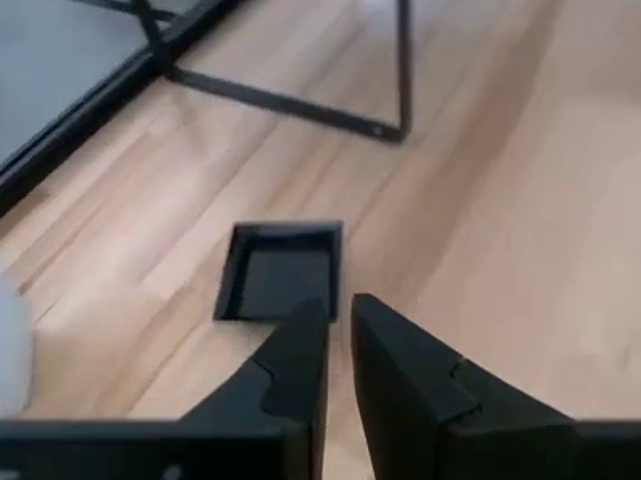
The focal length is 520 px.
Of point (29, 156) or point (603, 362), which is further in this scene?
point (29, 156)

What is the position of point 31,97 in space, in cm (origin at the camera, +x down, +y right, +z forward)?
(-56.2, -113.7, 196.5)

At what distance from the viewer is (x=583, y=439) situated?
1.41 inches

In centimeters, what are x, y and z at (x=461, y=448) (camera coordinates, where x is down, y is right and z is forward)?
(2.2, 1.4, 5.5)

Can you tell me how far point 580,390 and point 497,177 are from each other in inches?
5.09

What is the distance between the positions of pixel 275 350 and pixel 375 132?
0.28 metres

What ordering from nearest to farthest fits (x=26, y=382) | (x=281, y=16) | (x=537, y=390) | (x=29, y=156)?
(x=537, y=390), (x=26, y=382), (x=29, y=156), (x=281, y=16)

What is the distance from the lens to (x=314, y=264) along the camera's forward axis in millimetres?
283

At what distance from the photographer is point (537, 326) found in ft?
0.82

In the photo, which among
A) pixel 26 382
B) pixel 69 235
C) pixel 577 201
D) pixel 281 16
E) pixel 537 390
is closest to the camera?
pixel 537 390

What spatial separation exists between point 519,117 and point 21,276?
0.33 metres

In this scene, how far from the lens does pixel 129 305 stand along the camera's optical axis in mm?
287

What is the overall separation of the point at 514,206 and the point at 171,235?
0.20 metres

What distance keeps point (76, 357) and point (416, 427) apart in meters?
0.25

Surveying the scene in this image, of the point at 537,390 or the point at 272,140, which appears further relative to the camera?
the point at 272,140

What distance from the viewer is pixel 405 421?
71 millimetres

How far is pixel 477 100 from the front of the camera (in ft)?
1.15

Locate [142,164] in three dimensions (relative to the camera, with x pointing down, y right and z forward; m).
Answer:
(-0.053, -0.125, 0.358)

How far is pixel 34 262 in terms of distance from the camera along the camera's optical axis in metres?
0.32

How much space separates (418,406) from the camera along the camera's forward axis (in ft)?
0.21

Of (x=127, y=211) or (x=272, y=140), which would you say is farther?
(x=272, y=140)

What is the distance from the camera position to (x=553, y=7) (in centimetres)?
40.5

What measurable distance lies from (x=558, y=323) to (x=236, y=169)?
210mm
